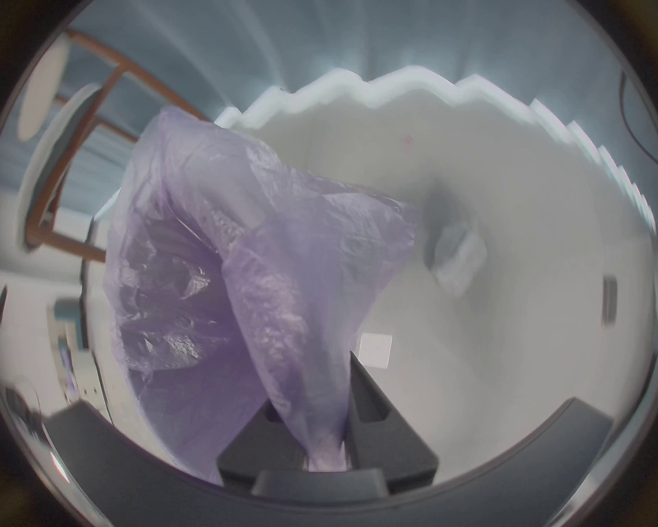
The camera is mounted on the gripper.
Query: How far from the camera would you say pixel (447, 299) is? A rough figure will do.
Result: Approximately 25 cm.
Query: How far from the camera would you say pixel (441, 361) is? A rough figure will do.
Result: Approximately 23 cm.
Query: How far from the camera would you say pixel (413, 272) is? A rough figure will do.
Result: Approximately 27 cm.
